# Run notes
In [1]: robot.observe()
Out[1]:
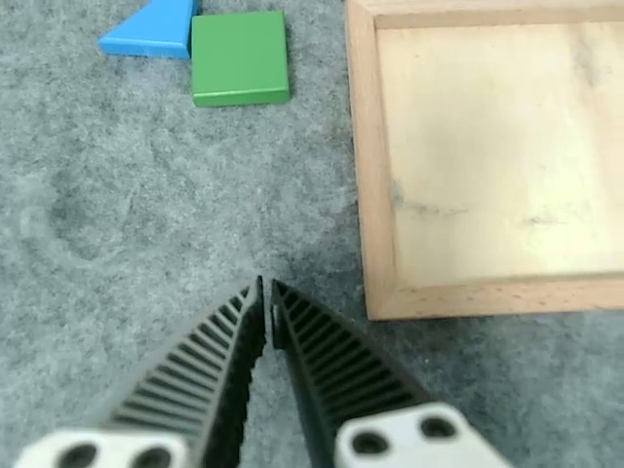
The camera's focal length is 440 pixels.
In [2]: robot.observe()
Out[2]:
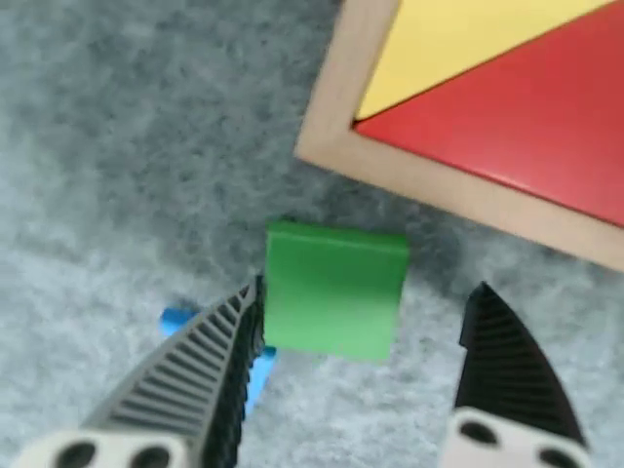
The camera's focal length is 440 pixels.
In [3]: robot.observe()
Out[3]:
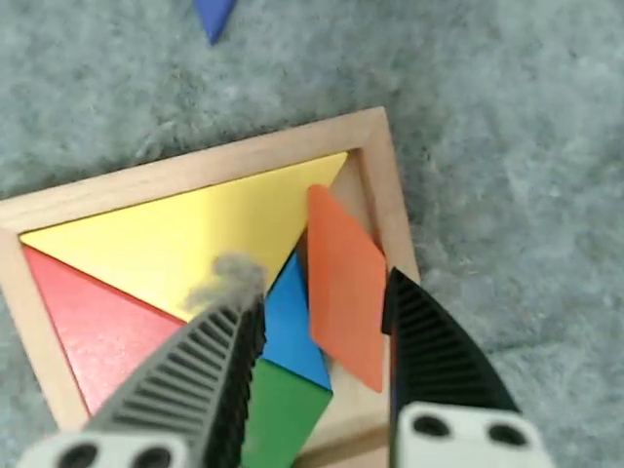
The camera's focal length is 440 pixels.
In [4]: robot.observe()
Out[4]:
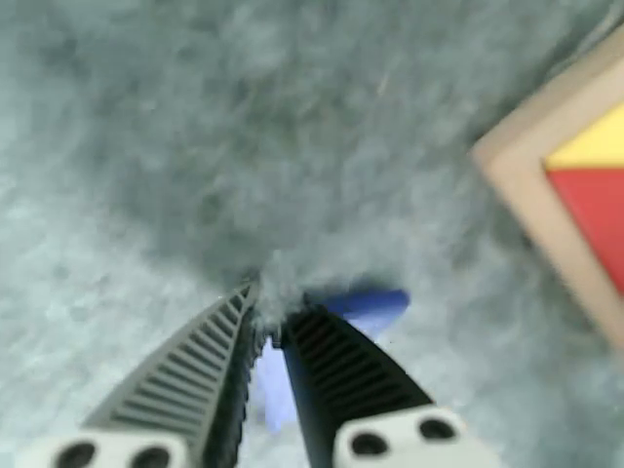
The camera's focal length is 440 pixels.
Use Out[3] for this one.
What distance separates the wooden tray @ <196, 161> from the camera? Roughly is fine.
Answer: 121 millimeters
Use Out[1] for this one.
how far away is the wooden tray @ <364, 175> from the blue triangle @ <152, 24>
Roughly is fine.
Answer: 85 millimeters
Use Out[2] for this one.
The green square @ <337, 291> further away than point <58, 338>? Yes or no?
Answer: no
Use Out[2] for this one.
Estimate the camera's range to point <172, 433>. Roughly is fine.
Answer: 74 millimeters
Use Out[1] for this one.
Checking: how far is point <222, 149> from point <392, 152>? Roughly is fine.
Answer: 55 millimeters
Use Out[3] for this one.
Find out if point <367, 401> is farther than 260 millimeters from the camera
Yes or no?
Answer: no
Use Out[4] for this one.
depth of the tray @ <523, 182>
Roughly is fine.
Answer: 102 millimeters
